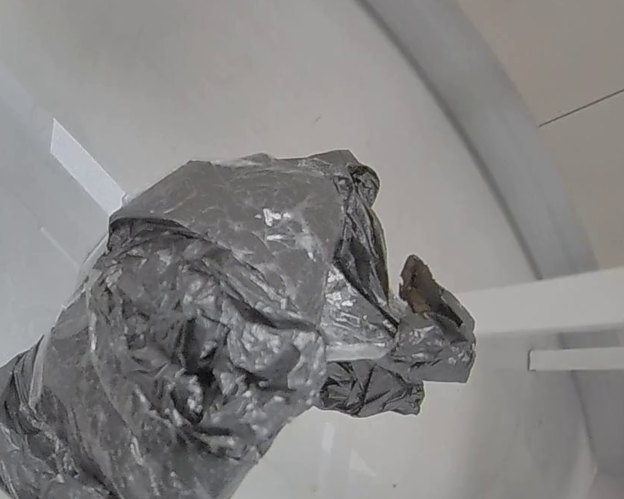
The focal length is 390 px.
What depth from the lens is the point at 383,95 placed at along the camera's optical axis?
436mm

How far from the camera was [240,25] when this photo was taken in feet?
1.092

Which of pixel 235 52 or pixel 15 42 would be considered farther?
pixel 235 52

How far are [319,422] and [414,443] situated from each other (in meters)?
0.128

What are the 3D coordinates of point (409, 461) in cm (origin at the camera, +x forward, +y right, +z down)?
(37.0, 10.8, 20.1)

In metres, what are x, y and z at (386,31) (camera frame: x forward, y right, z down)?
(0.478, 0.108, -0.266)

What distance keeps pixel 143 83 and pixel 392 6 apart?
0.338 meters

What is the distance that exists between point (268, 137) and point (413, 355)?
26.7 centimetres

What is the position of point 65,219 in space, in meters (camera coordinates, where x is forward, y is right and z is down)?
(0.210, -0.152, -0.021)

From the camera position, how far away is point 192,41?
0.972 ft

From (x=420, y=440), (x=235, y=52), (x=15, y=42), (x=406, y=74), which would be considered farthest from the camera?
(x=406, y=74)

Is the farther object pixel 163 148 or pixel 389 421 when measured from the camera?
pixel 389 421

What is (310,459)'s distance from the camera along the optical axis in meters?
0.297

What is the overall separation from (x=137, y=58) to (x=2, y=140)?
123mm

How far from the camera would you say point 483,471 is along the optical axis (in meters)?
0.456

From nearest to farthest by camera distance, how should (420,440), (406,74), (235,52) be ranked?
(235,52) → (420,440) → (406,74)

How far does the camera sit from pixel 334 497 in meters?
0.308

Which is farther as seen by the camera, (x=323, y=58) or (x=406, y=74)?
(x=406, y=74)

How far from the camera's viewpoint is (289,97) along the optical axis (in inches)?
13.71

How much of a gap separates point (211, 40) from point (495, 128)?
359 millimetres

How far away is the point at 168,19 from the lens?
287 millimetres

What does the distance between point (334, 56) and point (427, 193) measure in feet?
0.567

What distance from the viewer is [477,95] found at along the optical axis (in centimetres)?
47.2
